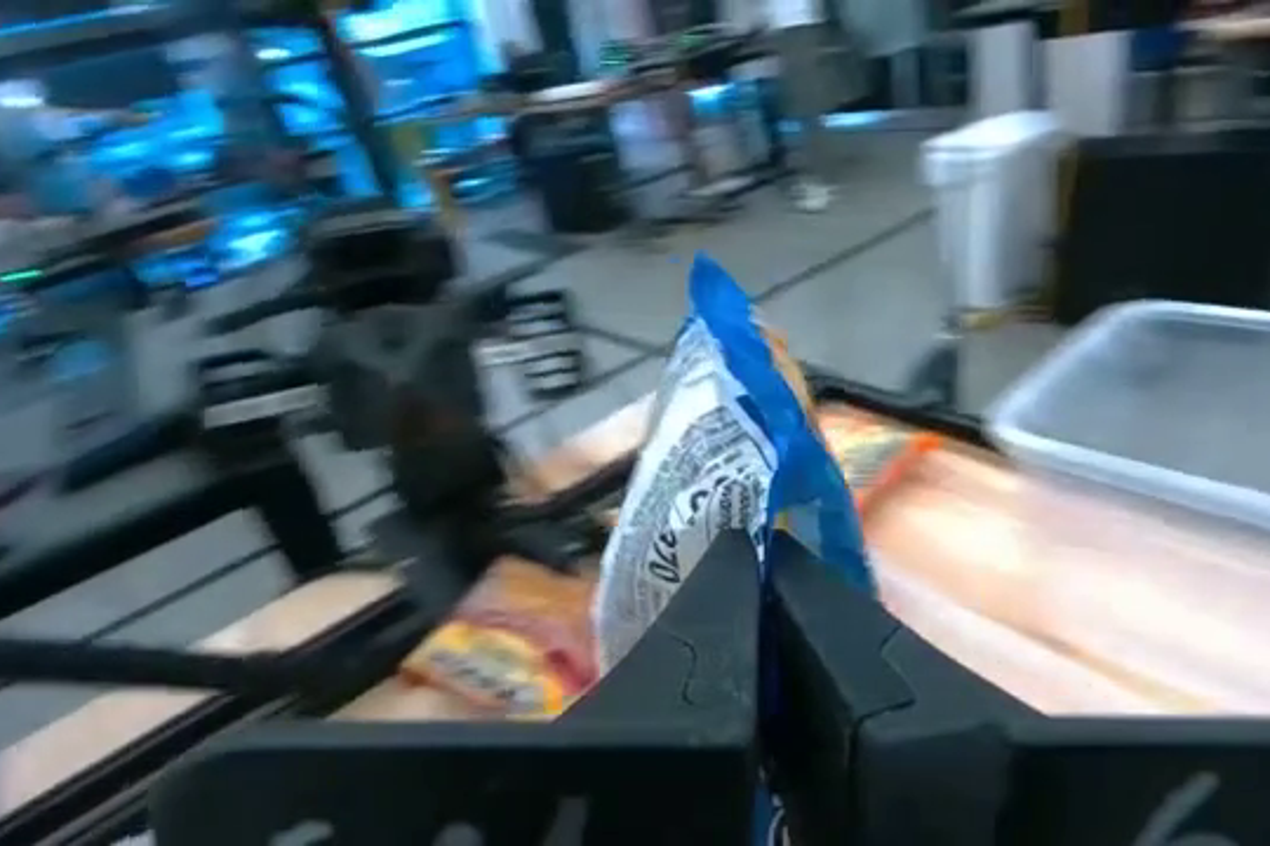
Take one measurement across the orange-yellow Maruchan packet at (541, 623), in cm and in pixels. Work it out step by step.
Real size ~ 12.2 cm
Endpoints: (470, 703), (585, 576)
Size in the image = sqrt((585 - 470)**2 + (703 - 576)**2) = 171 px
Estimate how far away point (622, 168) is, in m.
4.915
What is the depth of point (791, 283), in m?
3.610
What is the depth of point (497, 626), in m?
0.514
